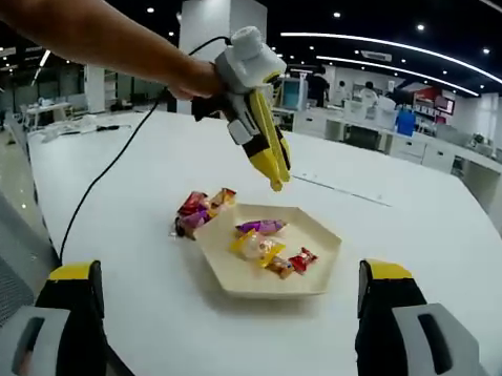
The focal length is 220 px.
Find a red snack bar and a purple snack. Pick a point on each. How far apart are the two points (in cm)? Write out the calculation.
Red snack bar: pixel (306, 257), depth ~ 28.5 cm
Purple snack: pixel (267, 228), depth ~ 34.9 cm
Difference across the image ~ 5.7 cm
Depth difference = 34.9 - 28.5 = 6.4 cm
Total distance = sqrt(difference across the image**2 + depth difference**2) = sqrt(5.7**2 + 6.4**2) = 8.6 cm
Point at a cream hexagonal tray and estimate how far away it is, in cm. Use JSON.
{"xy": [241, 276], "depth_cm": 26.5}
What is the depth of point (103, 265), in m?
0.257
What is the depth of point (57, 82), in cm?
438.4
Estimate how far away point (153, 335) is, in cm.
17.2
